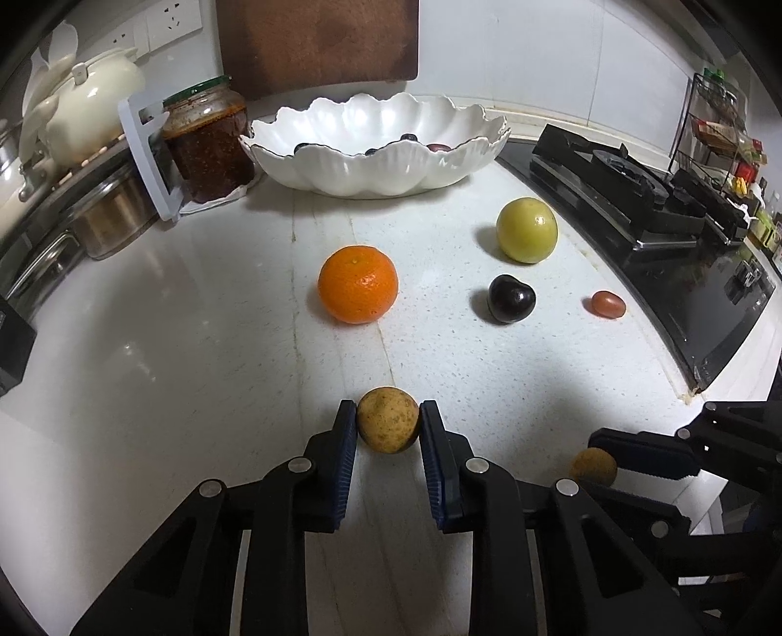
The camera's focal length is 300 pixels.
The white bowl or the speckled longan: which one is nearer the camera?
The speckled longan.
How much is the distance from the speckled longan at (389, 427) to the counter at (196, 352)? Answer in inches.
5.4 inches.
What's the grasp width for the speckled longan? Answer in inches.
0.9 inches.
